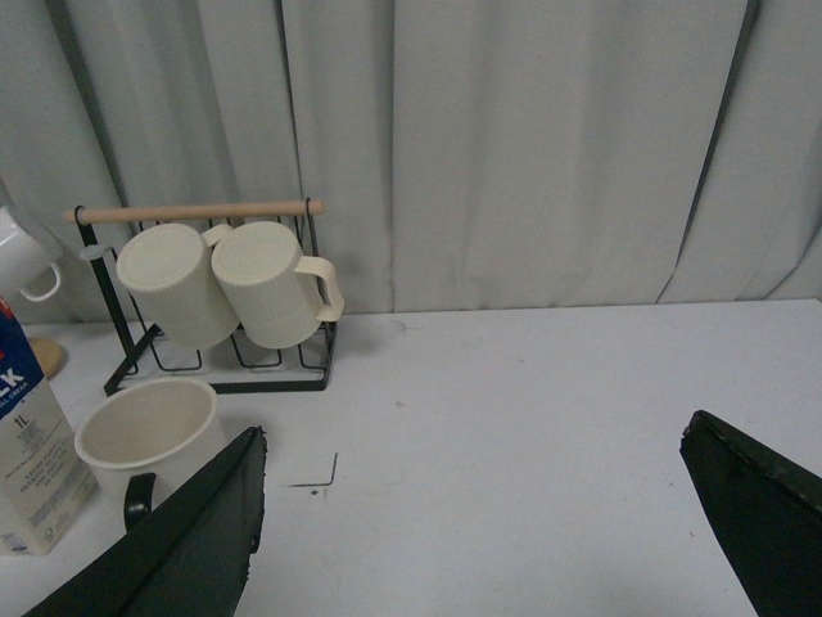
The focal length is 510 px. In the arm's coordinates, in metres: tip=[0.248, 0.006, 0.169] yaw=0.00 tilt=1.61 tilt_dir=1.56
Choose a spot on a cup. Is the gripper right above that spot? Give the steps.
Cup: at (145, 433)
Going straight down, the gripper lands: below the picture
Gap right in the picture ≈ -0.226 m
Gap up in the picture ≈ 0.236 m
Picture right, in the arm's axes = (cos(yaw), sin(yaw)) = (cos(0.00), sin(0.00)) = (1.000, 0.000)
Picture up, in the arm's axes = (-sin(yaw), cos(yaw)) = (0.000, 1.000)
Move = gap right × picture right + gap up × picture up = -0.226 × (1.000, 0.000) + 0.236 × (0.000, 1.000) = (-0.226, 0.236) m
Goal = tip + move = (0.248, 0.006) + (-0.226, 0.236) = (0.022, 0.242) m
Distance to move = √((-0.226)² + 0.236²) = 0.327 m
Lined up (within 0.02 m)? 0.327 ≥ 0.02, so no
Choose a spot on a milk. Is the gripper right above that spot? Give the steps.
Milk: at (32, 450)
Going straight down, the gripper lands: below the picture
Gap right in the picture ≈ -0.275 m
Gap up in the picture ≈ 0.189 m
Picture right, in the arm's axes = (cos(yaw), sin(yaw)) = (cos(0.00), sin(0.00)) = (1.000, 0.000)
Picture up, in the arm's axes = (-sin(yaw), cos(yaw)) = (0.000, 1.000)
Move = gap right × picture right + gap up × picture up = -0.275 × (1.000, 0.000) + 0.189 × (0.000, 1.000) = (-0.275, 0.189) m
Goal = tip + move = (0.248, 0.006) + (-0.275, 0.189) = (-0.027, 0.195) m
Distance to move = √((-0.275)² + 0.189²) = 0.334 m
Lined up (within 0.02 m)? 0.334 ≥ 0.02, so no
